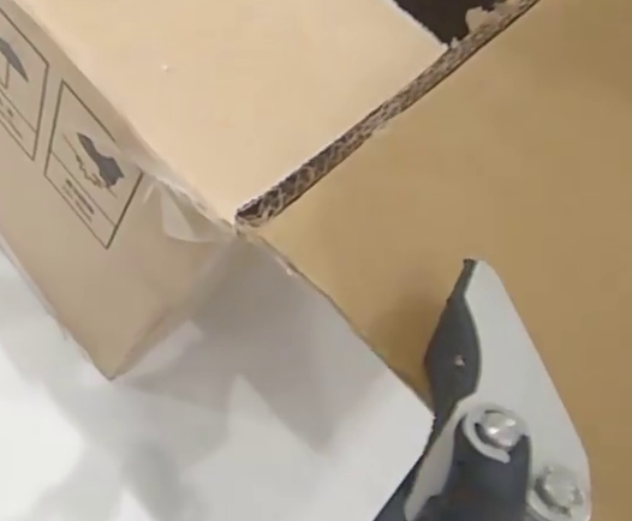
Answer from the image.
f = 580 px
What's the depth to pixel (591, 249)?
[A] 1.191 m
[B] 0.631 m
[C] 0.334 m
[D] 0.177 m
D
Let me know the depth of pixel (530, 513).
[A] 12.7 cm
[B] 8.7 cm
B
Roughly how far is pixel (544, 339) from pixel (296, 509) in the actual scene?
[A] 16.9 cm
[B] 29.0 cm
A
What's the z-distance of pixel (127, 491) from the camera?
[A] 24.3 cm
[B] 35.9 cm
A
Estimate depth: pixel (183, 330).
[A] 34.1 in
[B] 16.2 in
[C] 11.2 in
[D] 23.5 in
C
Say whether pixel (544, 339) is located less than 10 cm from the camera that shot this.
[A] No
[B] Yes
A
